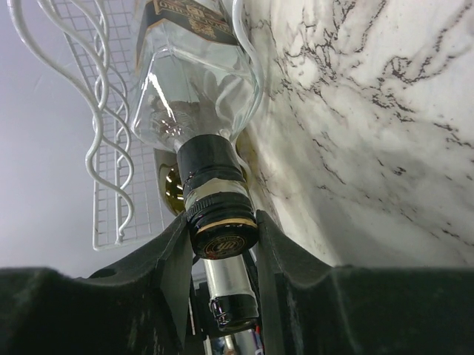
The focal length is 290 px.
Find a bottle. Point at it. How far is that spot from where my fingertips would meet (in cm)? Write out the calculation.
Where the fingertips would meet: at (227, 217), depth ≈ 14.9 cm
Bottle: at (193, 99), depth ≈ 15.7 cm
Forward = object depth − fingertip depth = 15.7 − 14.9 = 0.8 cm
Right of the fingertips ≈ -1.9 cm
Down from the fingertips ≈ -6.3 cm
Distance = √(forward² + right² + down²) = √(0.8² + (-1.9)² + (-6.3)²) = 6.6 cm
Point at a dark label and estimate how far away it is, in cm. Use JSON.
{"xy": [188, 14], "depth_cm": 17.2}
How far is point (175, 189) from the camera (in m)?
0.22
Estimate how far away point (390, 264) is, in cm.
9.7
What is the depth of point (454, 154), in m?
0.07
